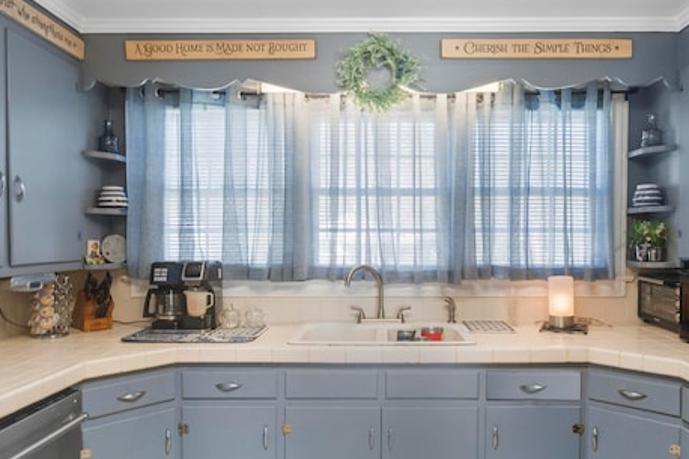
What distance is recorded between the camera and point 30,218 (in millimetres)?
2426

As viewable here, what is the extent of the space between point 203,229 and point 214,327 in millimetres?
548

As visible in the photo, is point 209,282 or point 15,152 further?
point 209,282

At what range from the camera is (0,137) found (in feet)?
7.41

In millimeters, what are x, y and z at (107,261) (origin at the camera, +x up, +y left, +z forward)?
(-175, 1254, 2942)

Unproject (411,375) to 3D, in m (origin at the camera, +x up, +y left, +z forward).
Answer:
(-0.64, -0.30, 2.27)

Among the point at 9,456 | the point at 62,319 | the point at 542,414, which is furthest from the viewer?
the point at 62,319

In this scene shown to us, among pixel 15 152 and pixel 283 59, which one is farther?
pixel 283 59

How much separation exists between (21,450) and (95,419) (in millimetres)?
406

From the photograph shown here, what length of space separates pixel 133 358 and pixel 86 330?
72 cm

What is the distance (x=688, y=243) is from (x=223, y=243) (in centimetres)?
236

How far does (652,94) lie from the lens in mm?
2779

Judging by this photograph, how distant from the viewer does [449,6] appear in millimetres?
2584

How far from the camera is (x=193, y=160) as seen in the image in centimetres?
298

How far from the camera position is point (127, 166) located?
2968mm

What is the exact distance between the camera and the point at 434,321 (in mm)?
2884

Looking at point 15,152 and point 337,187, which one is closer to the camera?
point 15,152

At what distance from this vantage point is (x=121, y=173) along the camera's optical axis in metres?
3.09

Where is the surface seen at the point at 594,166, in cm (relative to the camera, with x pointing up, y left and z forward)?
(34, -136, 279)

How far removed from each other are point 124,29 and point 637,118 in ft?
9.00

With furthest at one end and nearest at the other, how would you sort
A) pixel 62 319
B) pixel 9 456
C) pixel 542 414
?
pixel 62 319 > pixel 542 414 > pixel 9 456

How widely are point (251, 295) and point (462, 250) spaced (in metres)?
1.19

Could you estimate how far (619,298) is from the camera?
283 centimetres
